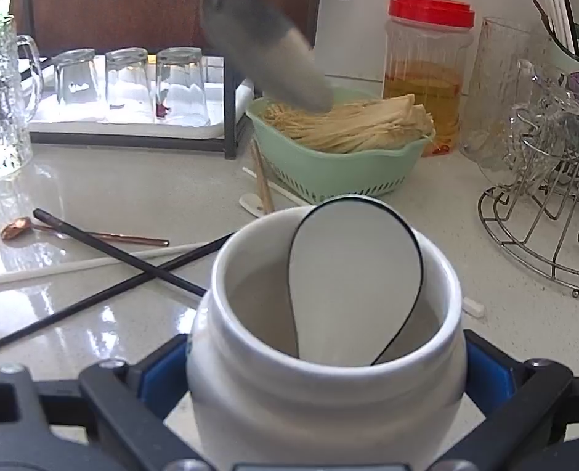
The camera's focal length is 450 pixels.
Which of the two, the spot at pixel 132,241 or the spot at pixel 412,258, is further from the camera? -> The spot at pixel 132,241.
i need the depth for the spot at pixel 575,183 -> Roughly 14.7 in.
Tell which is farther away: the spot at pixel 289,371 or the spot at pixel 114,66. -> The spot at pixel 114,66.
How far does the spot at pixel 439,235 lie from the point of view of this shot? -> Roughly 14.1 in.
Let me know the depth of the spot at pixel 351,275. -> Roughly 4.9 in.
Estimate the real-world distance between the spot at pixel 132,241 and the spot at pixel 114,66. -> Roughly 9.6 in.
